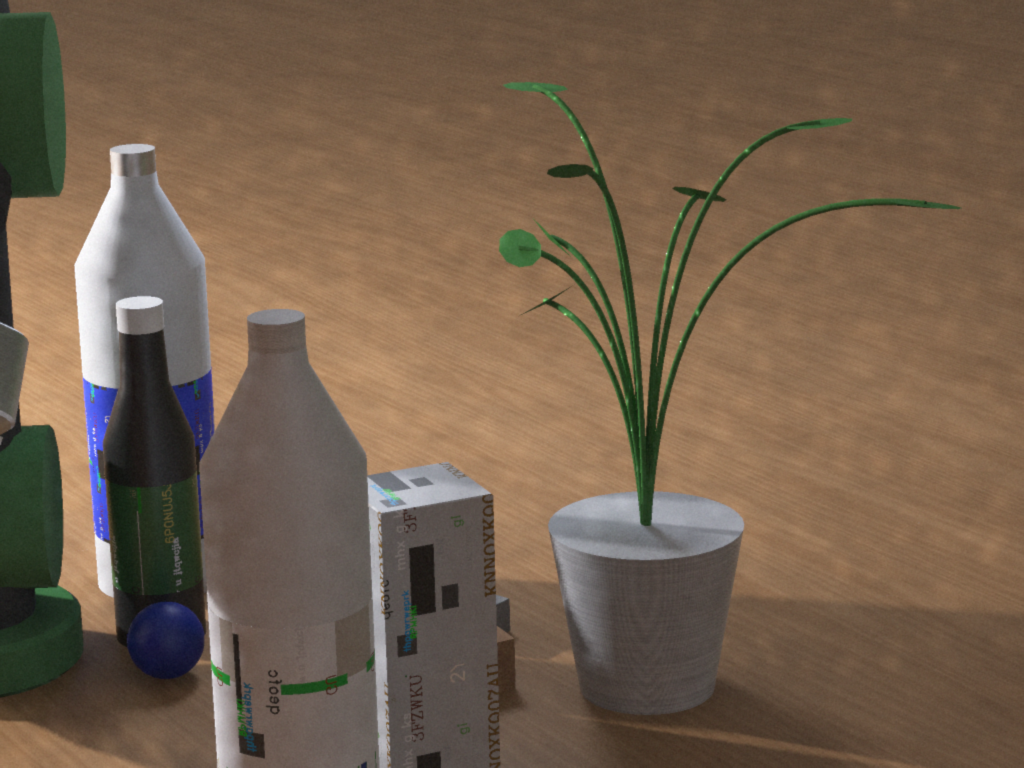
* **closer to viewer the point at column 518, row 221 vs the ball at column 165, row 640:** The ball at column 165, row 640
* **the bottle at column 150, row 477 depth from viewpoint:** 1.7 meters
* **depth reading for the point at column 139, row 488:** 1.7 meters
